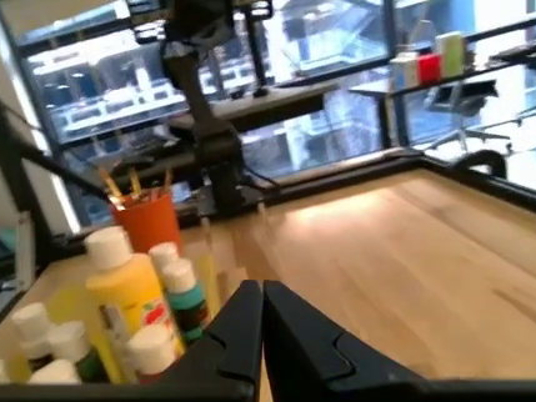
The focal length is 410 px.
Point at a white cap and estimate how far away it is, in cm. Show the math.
Position in the image: (110, 251)
Endpoints: (88, 255), (129, 241)
Span in the image = sqrt((129 - 88)^2 + (255 - 241)^2) = 43 px
True span: about 2.9 cm
Depth = focal length * true span / span in the image = 410 * 2.9 / 43 = 27.7 cm
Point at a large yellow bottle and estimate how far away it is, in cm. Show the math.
Position in the image: (124, 287)
Endpoints: (100, 313), (160, 286)
Span in the image = sqrt((160 - 100)^2 + (313 - 286)^2) = 66 px
True span: about 4.5 cm
Depth = focal length * true span / span in the image = 410 * 4.5 / 66 = 28.0 cm
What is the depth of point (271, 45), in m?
3.704
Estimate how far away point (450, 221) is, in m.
0.527
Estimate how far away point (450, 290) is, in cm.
39.6
